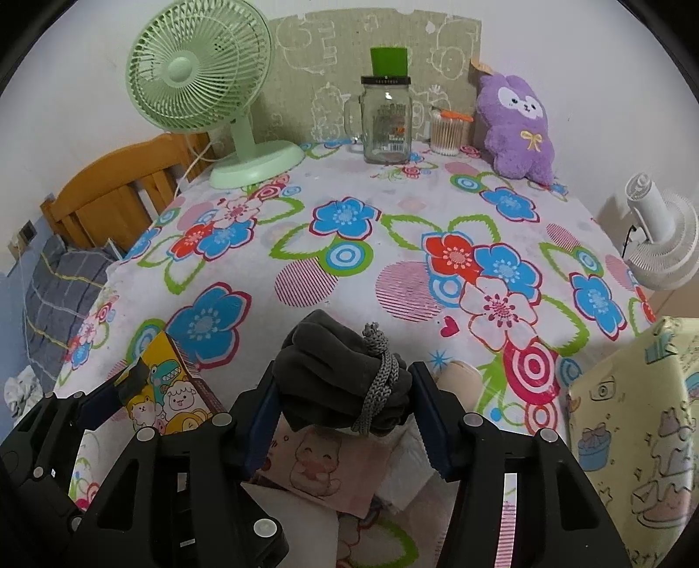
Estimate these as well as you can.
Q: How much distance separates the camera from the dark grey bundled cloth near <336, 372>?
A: 9.8cm
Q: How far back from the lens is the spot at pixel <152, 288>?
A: 23.9cm
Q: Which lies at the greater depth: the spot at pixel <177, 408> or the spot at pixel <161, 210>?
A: the spot at pixel <161, 210>
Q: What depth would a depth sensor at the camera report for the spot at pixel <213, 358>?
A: 18.2cm
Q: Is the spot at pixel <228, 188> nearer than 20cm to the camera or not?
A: no
